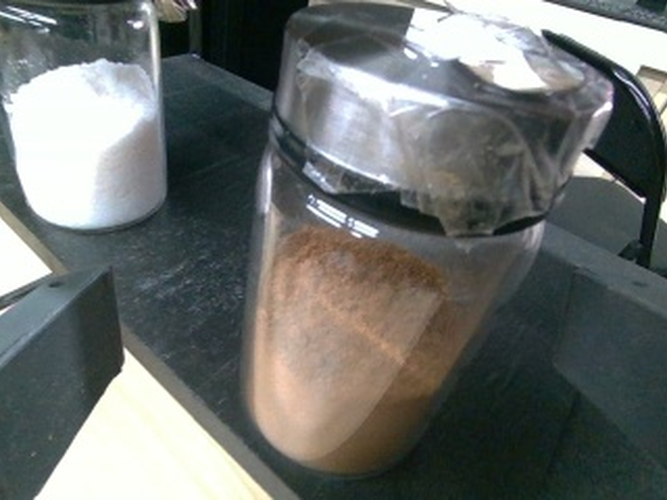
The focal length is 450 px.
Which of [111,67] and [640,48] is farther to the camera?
[640,48]

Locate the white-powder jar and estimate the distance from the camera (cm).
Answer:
(86, 126), 14.8 cm

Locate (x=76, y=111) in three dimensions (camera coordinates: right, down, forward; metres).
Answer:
(-0.087, -0.047, 0.146)

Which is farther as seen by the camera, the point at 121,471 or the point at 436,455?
the point at 121,471

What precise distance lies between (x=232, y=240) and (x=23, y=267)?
0.793ft

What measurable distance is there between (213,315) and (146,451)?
0.145m

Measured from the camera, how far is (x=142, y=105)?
159 mm

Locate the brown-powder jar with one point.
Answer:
(388, 313)

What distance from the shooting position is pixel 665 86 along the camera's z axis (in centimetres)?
140.6

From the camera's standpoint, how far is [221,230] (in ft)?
0.578

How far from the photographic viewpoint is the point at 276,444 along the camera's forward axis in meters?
0.116

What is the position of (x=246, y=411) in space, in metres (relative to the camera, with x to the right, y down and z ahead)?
(-0.024, 0.044, 0.122)

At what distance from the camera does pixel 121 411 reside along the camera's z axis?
0.828 ft

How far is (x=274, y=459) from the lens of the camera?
0.378ft

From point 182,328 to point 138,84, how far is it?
8.9 centimetres

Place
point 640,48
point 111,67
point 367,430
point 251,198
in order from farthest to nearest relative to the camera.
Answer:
1. point 640,48
2. point 251,198
3. point 111,67
4. point 367,430

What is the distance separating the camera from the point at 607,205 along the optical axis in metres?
1.122

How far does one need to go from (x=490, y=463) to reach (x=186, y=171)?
0.164 meters

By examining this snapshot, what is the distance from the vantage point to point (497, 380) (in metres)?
0.152
